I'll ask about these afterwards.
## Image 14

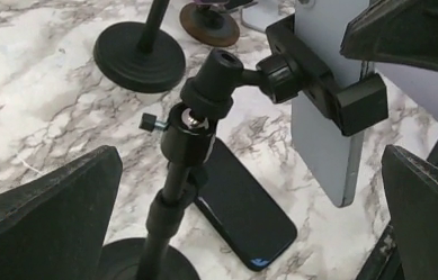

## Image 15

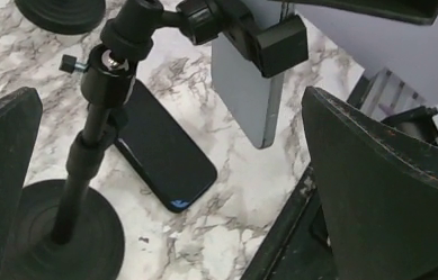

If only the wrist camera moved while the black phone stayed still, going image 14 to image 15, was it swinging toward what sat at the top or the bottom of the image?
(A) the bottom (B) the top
A
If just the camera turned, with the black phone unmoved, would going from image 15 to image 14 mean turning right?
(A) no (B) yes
A
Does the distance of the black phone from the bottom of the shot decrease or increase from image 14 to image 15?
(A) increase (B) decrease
A
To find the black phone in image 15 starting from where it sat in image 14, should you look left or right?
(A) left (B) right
A
